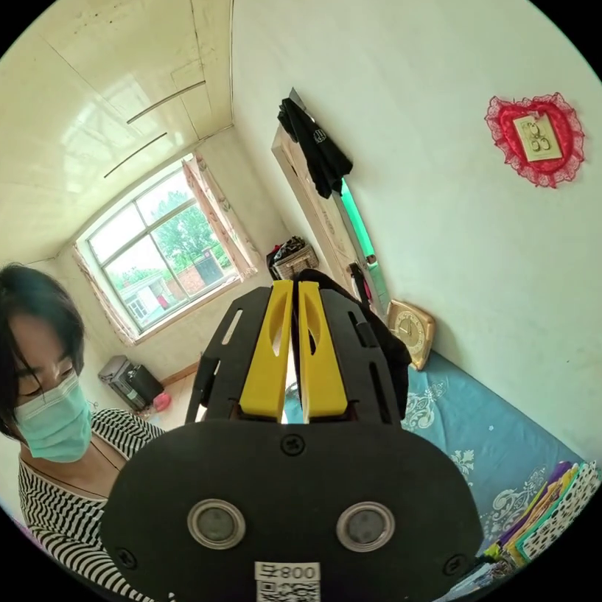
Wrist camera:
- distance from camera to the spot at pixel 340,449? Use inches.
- ~1.8 inches
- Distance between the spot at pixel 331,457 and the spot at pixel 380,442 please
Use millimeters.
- ~14 millimeters
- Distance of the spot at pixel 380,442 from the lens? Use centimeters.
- ~4.8 centimeters
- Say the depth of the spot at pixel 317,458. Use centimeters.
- ~4.5 centimeters
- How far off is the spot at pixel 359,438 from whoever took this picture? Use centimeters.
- ~4.9 centimeters
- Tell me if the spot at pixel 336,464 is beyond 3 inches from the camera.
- No
